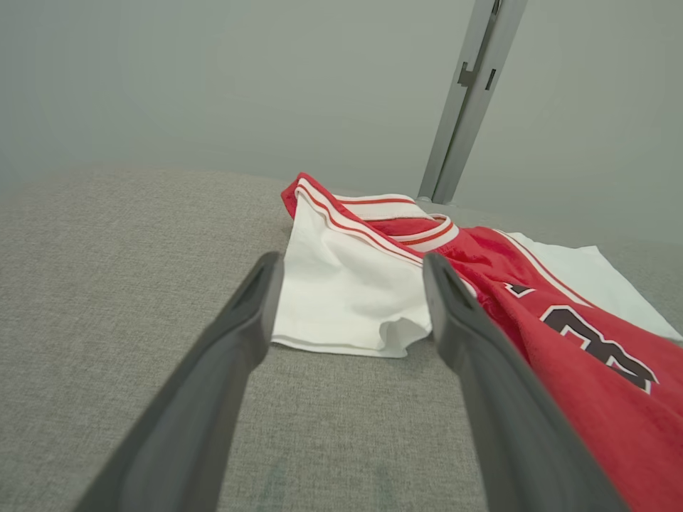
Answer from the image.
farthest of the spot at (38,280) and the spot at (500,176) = spot at (500,176)
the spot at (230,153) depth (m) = 0.679
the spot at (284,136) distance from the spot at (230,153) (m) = 0.115
